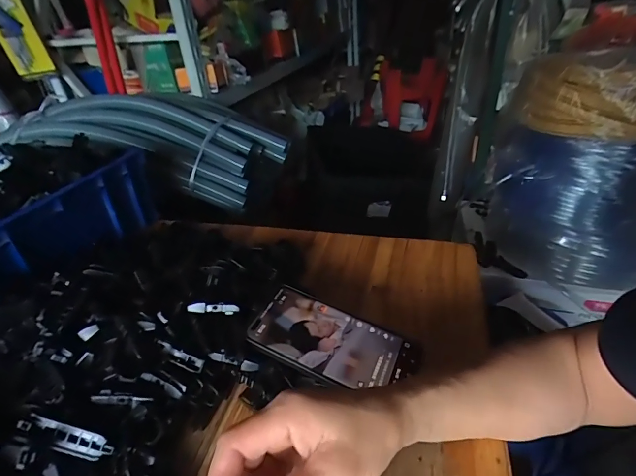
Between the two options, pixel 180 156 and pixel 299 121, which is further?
pixel 299 121

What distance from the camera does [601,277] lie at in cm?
76.8

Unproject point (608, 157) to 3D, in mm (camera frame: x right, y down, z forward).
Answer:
(546, -152, 701)

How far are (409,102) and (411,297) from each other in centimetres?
222.5

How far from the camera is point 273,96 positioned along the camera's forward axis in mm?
1429

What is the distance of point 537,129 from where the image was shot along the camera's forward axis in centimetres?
73.1

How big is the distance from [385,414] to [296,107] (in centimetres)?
158.4

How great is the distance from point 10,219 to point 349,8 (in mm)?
1757

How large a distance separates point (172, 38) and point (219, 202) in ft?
1.40

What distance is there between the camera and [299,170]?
1.58m

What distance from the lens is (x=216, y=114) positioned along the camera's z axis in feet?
2.83

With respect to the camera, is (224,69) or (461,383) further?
(224,69)

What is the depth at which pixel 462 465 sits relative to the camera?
286mm

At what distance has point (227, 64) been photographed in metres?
1.06

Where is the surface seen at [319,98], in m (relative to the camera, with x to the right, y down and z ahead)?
(0.009, -0.753, 2.011)

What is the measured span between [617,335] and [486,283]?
59.2cm

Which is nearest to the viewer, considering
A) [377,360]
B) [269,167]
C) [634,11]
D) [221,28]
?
[377,360]

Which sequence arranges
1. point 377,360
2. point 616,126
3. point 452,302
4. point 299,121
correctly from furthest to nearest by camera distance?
point 299,121 → point 616,126 → point 452,302 → point 377,360

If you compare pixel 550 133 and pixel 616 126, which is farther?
pixel 550 133

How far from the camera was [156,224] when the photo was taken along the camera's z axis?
63.9 centimetres

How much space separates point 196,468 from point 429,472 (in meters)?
0.18

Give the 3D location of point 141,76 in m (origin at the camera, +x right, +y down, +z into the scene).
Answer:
(-0.490, -0.448, 1.035)

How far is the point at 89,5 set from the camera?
81.2 centimetres
